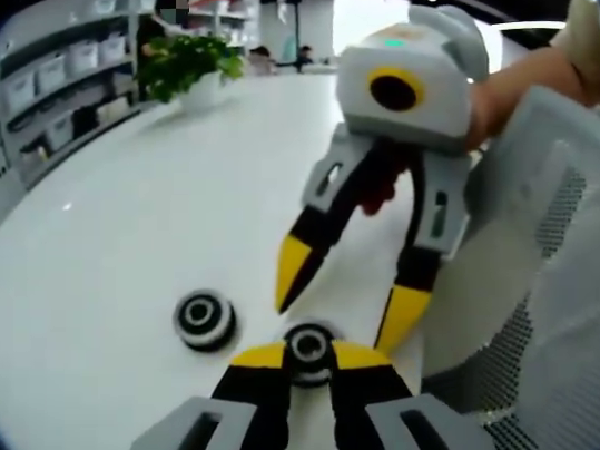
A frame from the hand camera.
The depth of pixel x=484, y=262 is 0.155 meters.
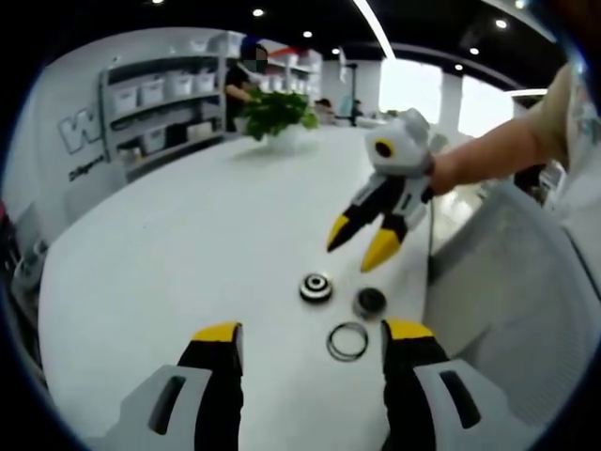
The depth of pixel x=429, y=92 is 3.217 meters.
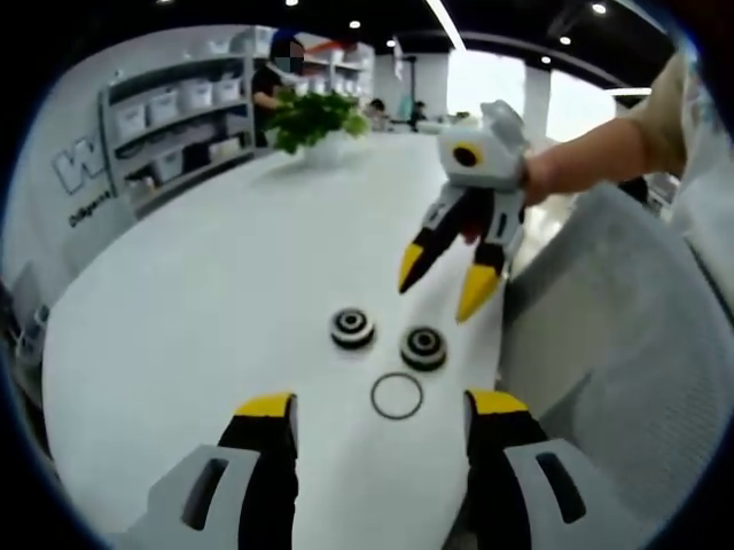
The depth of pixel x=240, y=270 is 0.330 meters.
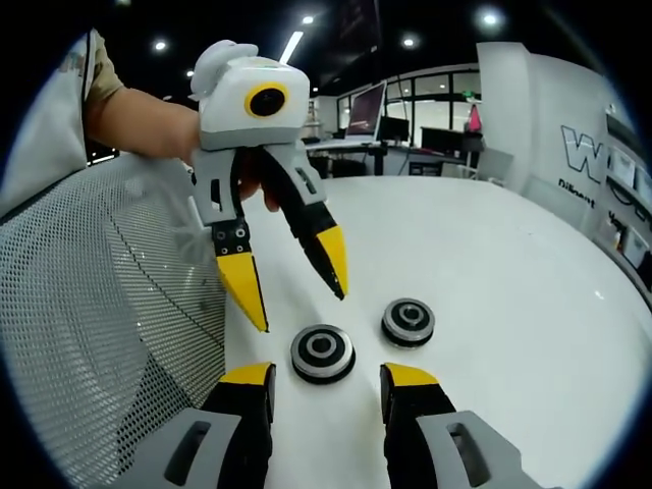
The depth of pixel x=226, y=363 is 0.138 meters.
